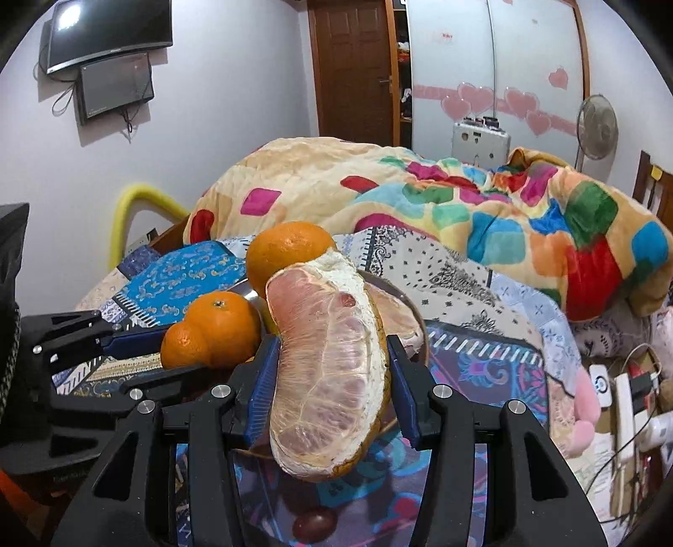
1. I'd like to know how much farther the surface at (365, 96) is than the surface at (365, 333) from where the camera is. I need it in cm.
by 193.2 centimeters
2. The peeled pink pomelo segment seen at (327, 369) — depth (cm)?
About 10.1 centimeters from the camera.
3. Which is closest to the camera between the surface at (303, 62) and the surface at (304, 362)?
The surface at (304, 362).
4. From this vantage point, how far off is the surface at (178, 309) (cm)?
About 25.6 centimeters from the camera.
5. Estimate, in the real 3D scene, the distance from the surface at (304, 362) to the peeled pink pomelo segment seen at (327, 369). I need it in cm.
Approximately 1.1 centimeters.
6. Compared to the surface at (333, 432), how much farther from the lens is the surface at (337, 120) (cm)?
The gap is 222.2 centimeters.
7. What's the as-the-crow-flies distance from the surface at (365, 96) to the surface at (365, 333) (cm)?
approx 264.9 centimeters
